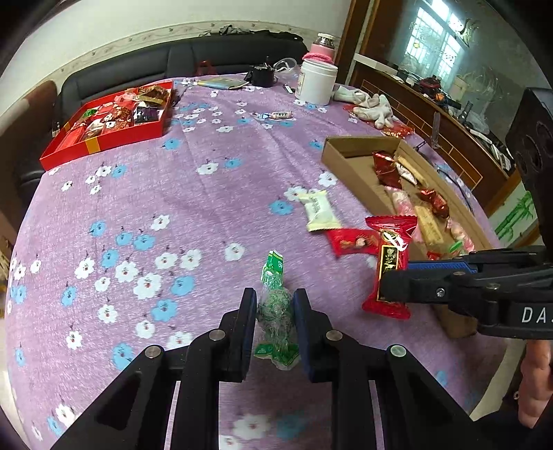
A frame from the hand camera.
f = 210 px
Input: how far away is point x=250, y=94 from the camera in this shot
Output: approximately 38.4 centimeters
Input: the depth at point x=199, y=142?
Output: approximately 26.9 centimeters
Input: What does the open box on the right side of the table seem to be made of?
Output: Brown cardboard
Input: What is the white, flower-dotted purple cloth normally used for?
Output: It is normally used to cover and protect a table.
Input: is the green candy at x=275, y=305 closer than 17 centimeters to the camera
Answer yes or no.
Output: yes
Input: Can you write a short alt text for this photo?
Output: Robot grippers reach over a table with wrapped sweets and boxes on it.
